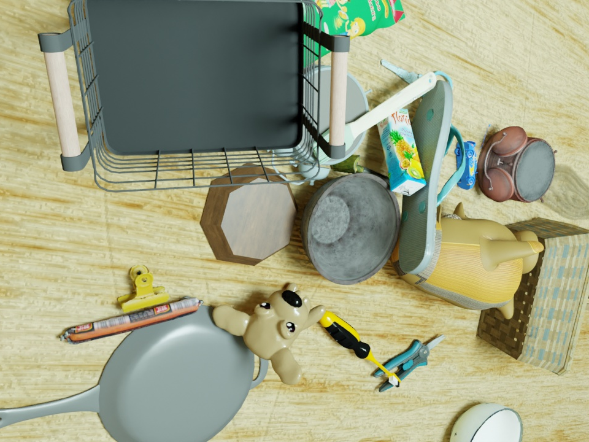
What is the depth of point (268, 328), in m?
0.648
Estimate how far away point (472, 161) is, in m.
0.861
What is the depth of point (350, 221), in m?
0.704
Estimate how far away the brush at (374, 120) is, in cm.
71.2
